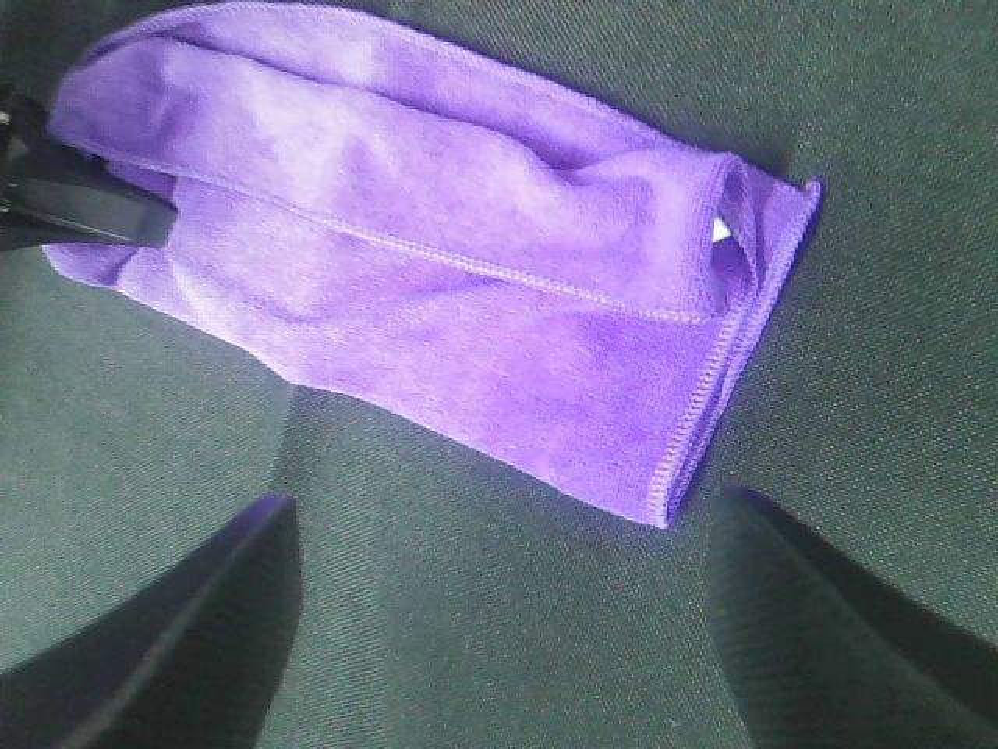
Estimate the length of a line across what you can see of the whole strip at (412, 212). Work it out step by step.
True size ≈ 13.5 cm
Edges: (340, 392), (475, 55)
Apparent size = √((475 - 340)² + (392 - 55)²) = 363 px
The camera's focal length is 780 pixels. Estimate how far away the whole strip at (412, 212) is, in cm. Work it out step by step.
Depth = focal length · true size / apparent size = 780 · 13.5 / 363 = 29.0 cm
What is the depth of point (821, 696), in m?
0.085
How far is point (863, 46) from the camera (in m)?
0.235
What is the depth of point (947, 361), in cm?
23.3
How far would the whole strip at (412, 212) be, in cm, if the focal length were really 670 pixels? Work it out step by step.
Depth = focal length · true size / apparent size = 670 · 13.5 / 363 = 24.9 cm
